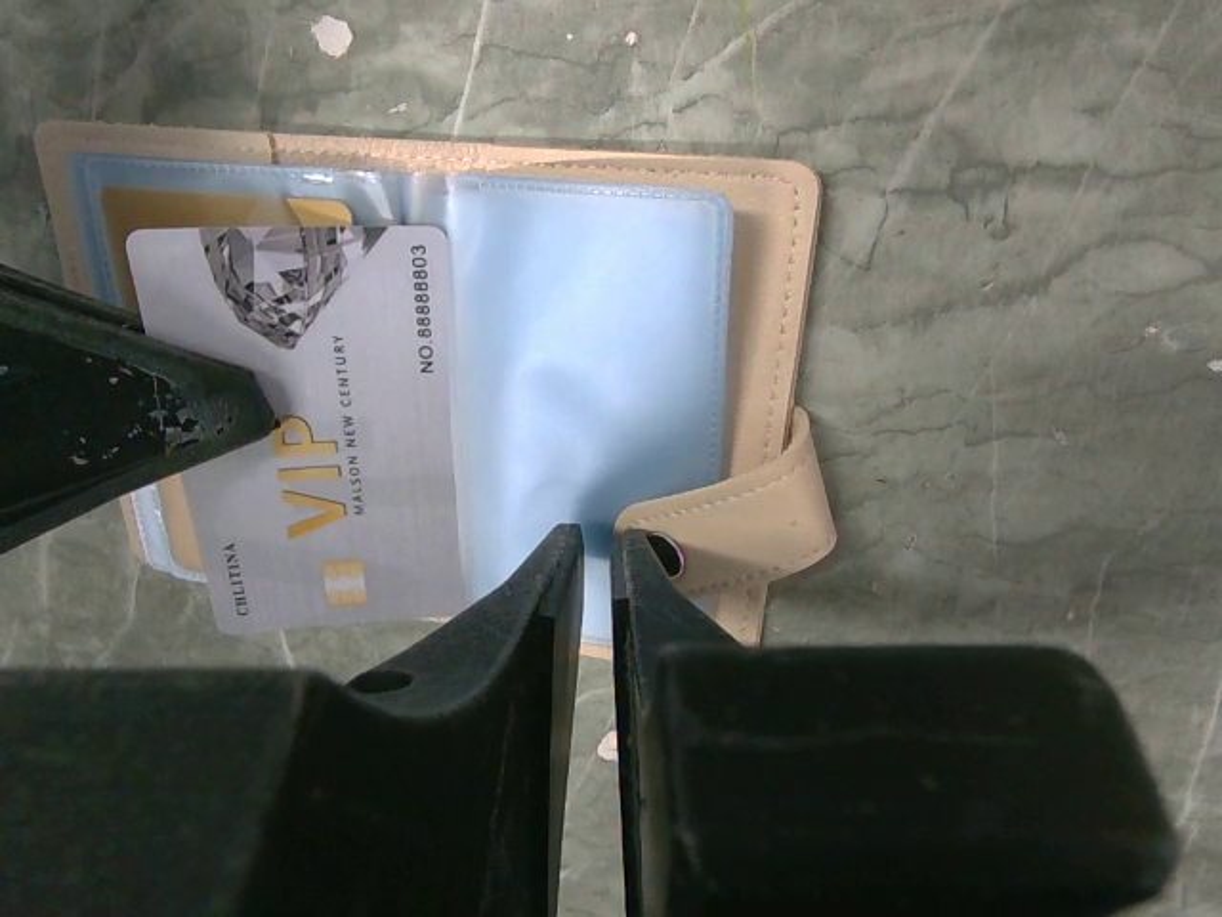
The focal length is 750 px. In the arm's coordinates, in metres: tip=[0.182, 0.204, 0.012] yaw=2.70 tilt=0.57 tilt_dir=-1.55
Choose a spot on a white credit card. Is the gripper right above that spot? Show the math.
White credit card: pixel (325, 520)
Where the gripper would land: (619, 522)
Offset right in the image ≈ -0.060 m
Offset up in the image ≈ -0.001 m
Image right, in the arm's axes = (cos(yaw), sin(yaw)) = (cos(2.70), sin(2.70)) = (-0.904, 0.427)
Image up, in the arm's axes = (-sin(yaw), cos(yaw)) = (-0.427, -0.904)
Move = offset right · image right + offset up · image up = -0.060 · (-0.904, 0.427) + (-0.001) · (-0.427, -0.904) = (0.055, -0.025) m
Goal = tip + move = (0.182, 0.204) + (0.055, -0.025) = (0.237, 0.179) m
Distance to move = √(0.055² + (-0.025)²) = 0.060 m
Lined up (within 0.02 m)? 0.060 ≥ 0.02, so no
